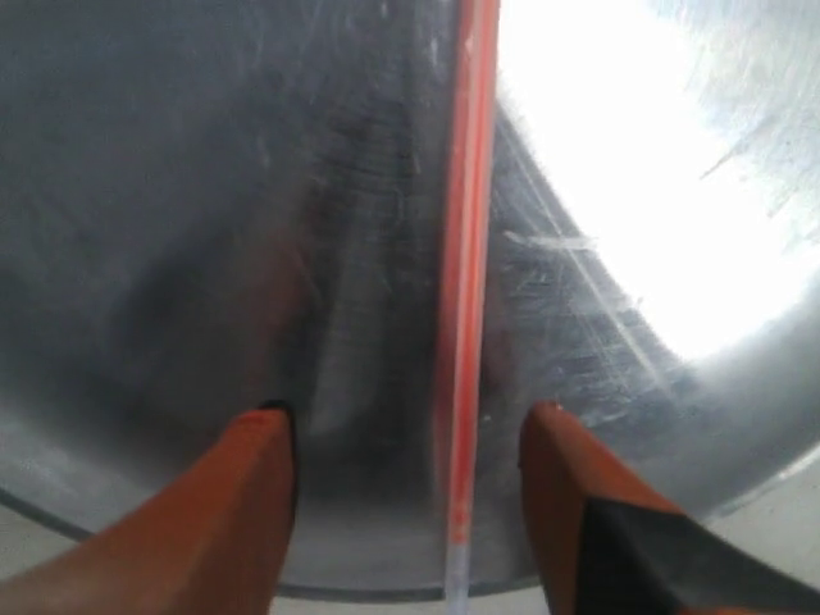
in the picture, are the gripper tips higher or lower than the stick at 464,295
Lower
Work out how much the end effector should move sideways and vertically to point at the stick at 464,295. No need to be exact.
Right: 1 cm and up: 2 cm
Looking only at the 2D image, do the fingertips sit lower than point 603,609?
No
